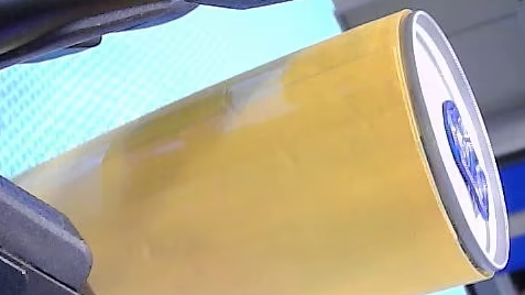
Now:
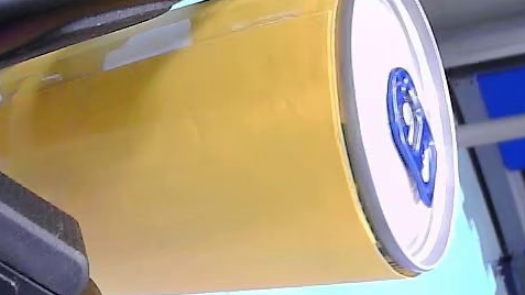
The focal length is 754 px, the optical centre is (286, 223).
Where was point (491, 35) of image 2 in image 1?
hidden
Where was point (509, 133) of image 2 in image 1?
hidden
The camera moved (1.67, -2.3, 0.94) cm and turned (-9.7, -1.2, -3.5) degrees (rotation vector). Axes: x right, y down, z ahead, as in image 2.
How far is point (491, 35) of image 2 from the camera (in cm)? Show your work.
Same point in image 1: hidden, so can't triangulate
Depth by eye ≈ 245.2 cm
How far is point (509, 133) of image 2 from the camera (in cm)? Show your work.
Same point in image 1: hidden, so can't triangulate
Depth by eye ≈ 182.3 cm
